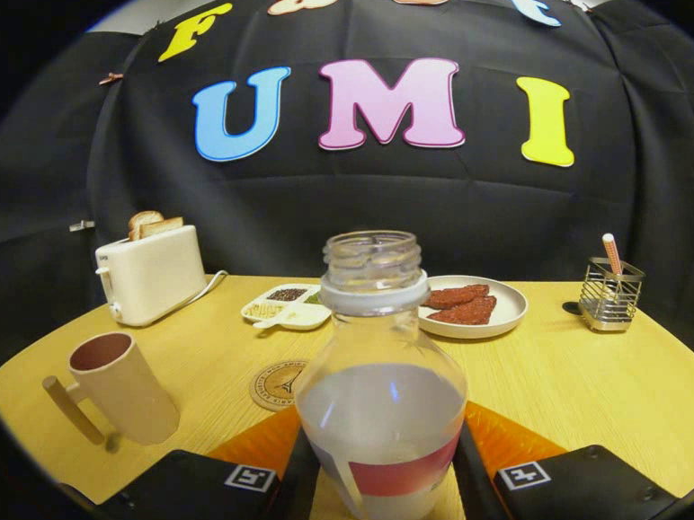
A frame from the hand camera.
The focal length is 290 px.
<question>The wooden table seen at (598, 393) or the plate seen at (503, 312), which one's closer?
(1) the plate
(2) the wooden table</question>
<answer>2</answer>
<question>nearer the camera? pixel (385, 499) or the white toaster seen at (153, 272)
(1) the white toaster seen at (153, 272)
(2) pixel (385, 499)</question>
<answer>2</answer>
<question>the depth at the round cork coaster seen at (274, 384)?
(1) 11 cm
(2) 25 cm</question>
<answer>2</answer>
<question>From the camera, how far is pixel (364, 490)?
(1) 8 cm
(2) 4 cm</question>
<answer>1</answer>
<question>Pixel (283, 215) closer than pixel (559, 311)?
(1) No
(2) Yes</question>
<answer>1</answer>
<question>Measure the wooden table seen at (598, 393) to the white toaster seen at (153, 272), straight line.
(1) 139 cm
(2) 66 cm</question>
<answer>2</answer>
